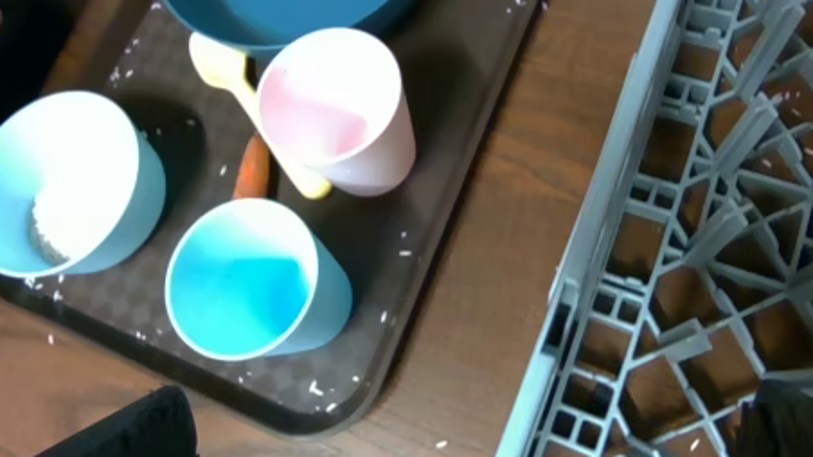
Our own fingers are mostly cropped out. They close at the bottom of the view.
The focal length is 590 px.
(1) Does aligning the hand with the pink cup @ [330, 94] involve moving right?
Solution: No.
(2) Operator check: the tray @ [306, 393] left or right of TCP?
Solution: left
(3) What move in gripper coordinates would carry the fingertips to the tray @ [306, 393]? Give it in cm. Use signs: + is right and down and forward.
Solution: [-8.9, 15.9, 19.2]
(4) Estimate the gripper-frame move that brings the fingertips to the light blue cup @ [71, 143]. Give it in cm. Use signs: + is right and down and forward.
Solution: [-26.2, 4.3, 30.2]
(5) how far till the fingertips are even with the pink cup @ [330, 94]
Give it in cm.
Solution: 26.2
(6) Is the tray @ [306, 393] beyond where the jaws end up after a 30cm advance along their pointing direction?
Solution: No.
